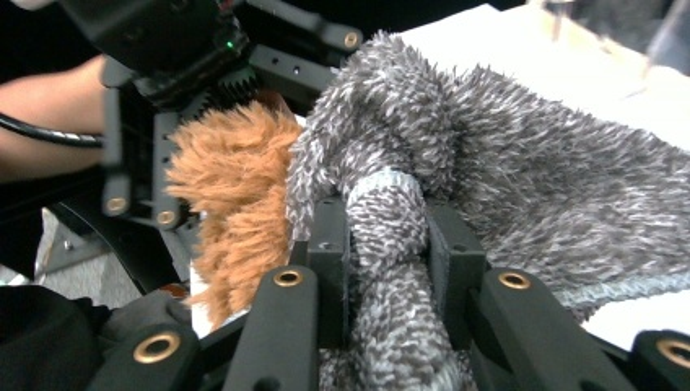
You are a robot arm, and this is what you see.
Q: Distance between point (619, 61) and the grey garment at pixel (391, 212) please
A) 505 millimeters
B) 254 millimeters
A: A)
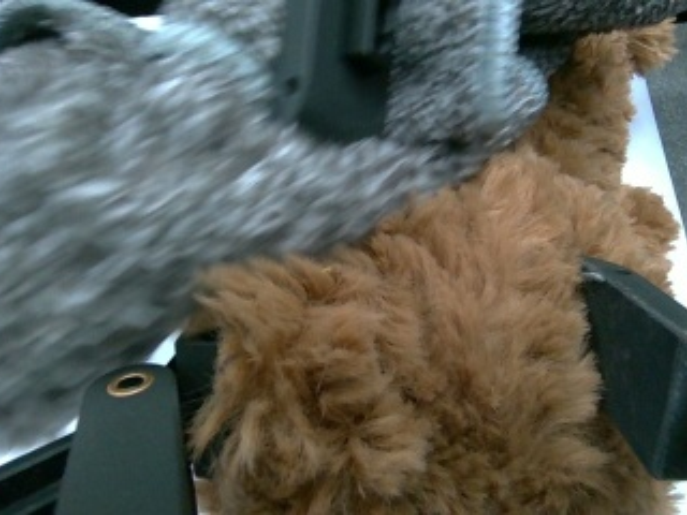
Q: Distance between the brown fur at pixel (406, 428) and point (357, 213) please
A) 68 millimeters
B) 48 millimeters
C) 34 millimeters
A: B)
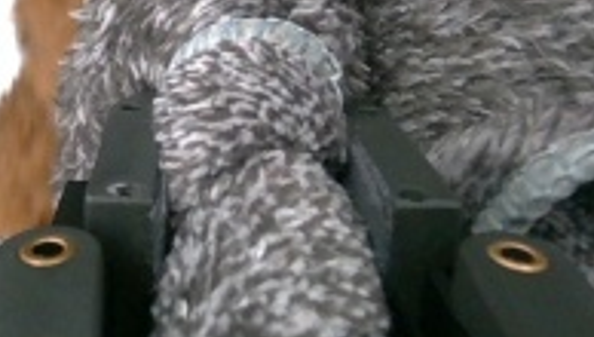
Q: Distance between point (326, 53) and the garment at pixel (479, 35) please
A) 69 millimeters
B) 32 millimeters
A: B)
